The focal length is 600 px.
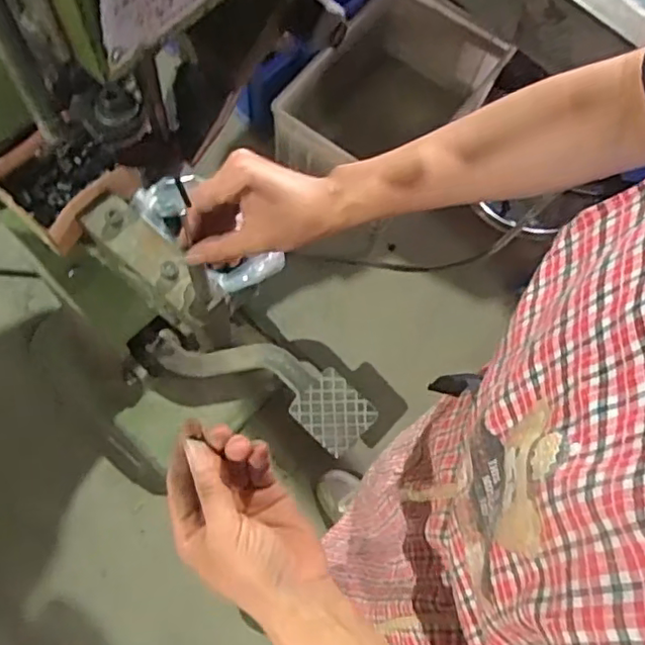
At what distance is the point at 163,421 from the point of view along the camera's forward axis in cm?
127.2

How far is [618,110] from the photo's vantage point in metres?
0.40

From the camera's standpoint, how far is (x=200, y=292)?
0.55 meters

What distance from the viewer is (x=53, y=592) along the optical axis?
1220 mm

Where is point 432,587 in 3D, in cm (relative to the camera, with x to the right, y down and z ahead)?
(7.8, 19.2, 42.8)

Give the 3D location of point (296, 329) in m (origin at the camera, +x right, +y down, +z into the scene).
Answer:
(-0.068, 0.019, 1.525)

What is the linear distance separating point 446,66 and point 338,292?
69.6 centimetres

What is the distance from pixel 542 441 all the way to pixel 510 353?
86mm

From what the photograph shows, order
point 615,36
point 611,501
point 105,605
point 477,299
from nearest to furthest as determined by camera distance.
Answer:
point 611,501, point 615,36, point 105,605, point 477,299

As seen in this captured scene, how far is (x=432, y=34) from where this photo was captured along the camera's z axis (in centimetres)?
161.9

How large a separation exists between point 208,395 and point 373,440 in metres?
0.40

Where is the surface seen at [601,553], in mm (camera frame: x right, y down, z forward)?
(98, 82, 215)

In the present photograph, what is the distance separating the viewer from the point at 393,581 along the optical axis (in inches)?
19.88

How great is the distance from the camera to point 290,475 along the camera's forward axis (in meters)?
1.36

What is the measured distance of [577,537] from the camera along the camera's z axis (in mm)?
227

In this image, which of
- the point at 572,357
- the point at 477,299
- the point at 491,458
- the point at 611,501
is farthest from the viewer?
the point at 477,299

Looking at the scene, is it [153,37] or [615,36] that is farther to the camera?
[615,36]

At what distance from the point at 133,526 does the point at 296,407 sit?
0.45 metres

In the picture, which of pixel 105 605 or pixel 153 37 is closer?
pixel 153 37

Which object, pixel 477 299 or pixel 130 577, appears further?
pixel 477 299

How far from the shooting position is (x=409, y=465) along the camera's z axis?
55.2 centimetres

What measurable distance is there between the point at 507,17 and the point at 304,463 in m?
0.96

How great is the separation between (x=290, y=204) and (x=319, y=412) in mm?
869
